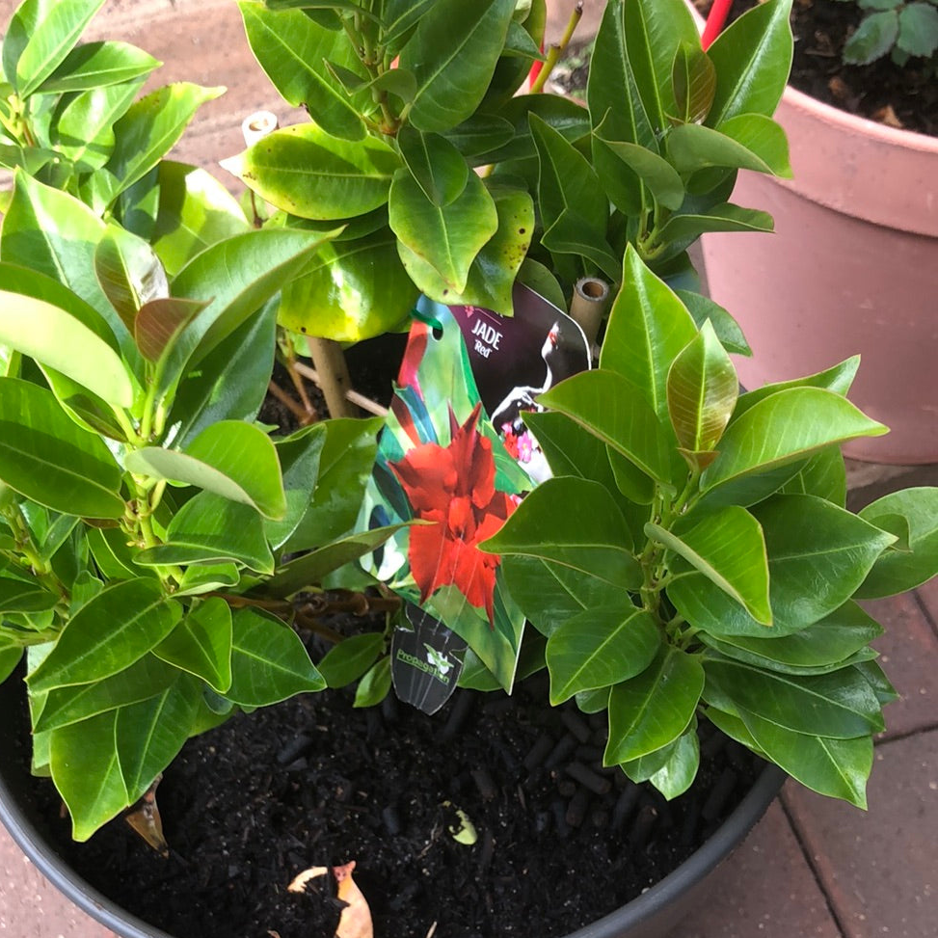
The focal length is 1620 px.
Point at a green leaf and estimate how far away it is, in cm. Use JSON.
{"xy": [794, 568], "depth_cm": 48.4}
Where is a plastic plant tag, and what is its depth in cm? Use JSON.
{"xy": [461, 483], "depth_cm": 57.0}
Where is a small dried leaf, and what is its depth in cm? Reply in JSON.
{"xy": [351, 925], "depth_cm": 63.4}
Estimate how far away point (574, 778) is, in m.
0.651
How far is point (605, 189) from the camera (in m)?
0.536
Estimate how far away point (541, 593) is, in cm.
53.9
